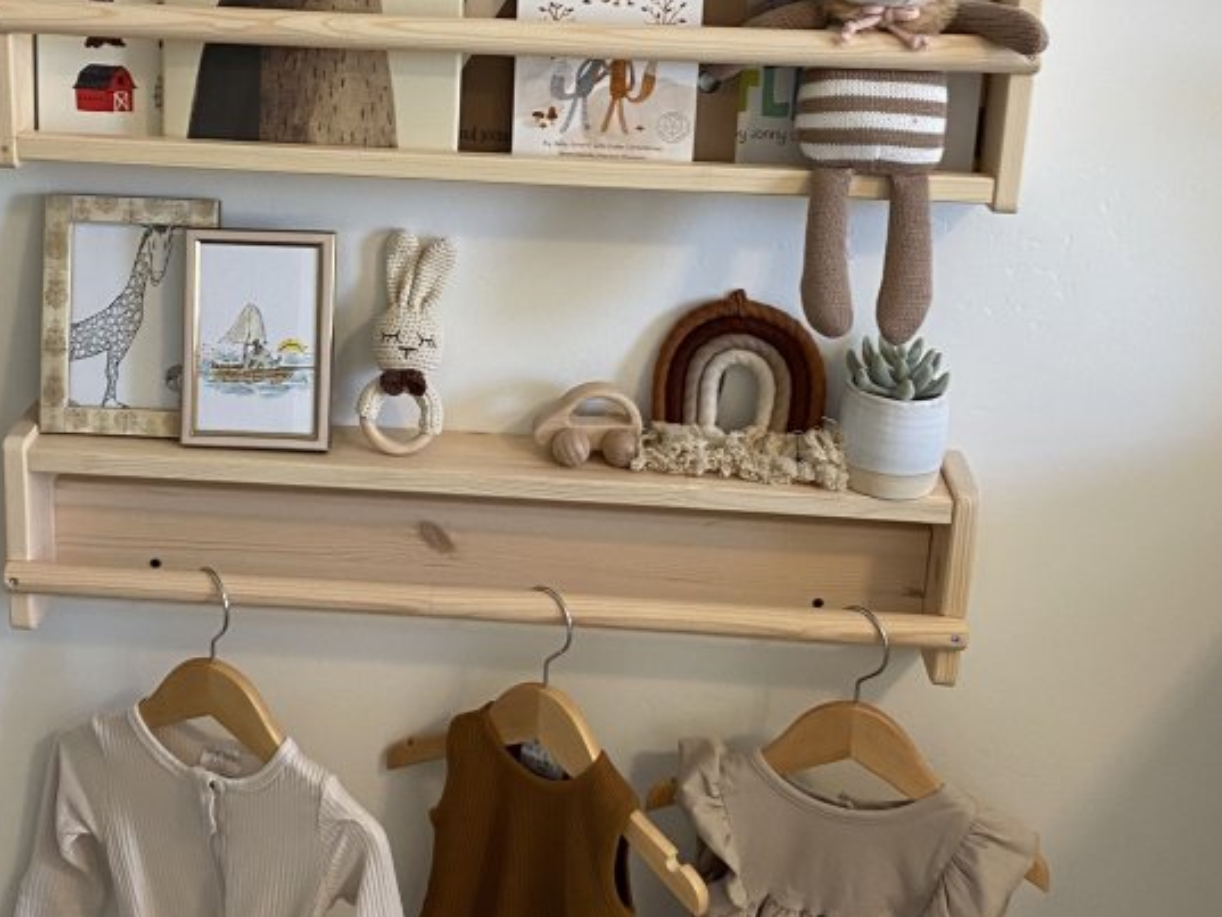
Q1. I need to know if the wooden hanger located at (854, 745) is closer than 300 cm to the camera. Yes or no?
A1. yes

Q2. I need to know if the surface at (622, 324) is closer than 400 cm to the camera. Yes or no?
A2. yes

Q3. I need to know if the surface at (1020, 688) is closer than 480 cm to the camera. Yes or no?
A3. yes

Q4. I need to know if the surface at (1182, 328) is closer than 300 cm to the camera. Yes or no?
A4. yes

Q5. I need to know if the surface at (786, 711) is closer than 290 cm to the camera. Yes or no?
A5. yes

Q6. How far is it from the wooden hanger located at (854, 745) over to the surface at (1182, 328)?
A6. around 400 mm

